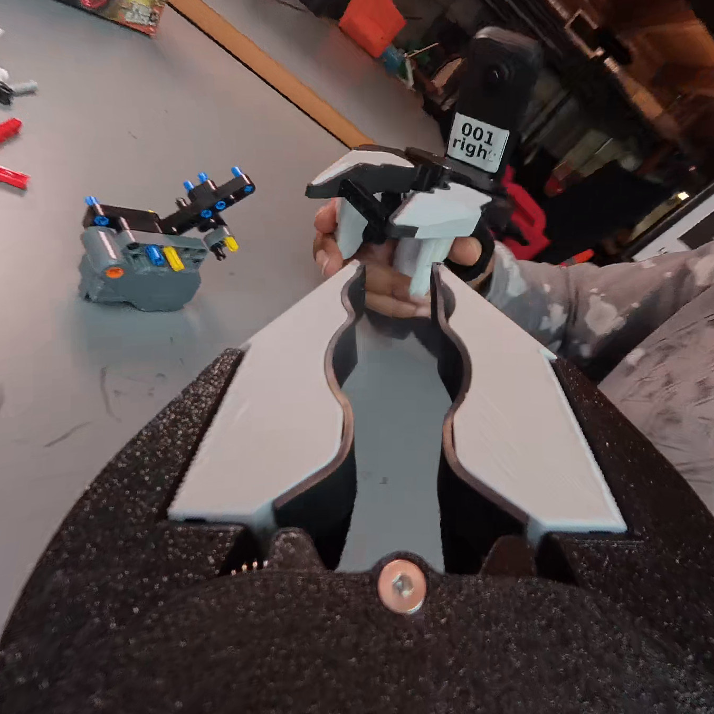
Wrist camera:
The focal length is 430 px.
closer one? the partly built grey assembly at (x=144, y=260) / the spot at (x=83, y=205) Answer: partly built grey assembly at (x=144, y=260)
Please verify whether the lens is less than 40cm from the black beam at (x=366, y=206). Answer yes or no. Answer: Yes.
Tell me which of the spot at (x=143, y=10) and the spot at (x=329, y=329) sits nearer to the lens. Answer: spot at (x=329, y=329)
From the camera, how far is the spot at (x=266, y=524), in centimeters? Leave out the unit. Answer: 6.8
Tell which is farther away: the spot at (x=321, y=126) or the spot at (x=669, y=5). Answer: spot at (x=669, y=5)
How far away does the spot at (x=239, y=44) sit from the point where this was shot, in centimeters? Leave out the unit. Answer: 58.9
